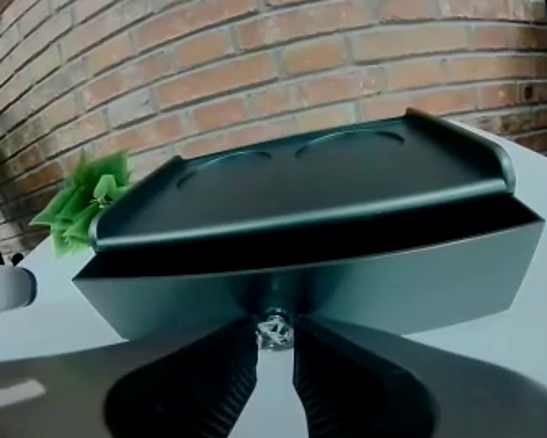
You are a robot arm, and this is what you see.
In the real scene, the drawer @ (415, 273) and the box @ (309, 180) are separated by 7.5 centimeters, point to point.
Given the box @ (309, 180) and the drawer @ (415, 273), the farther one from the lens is the box.
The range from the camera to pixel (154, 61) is 37.0 centimeters.
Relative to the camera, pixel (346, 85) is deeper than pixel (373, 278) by 27.6 centimeters.
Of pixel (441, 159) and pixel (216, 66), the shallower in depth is pixel (441, 159).
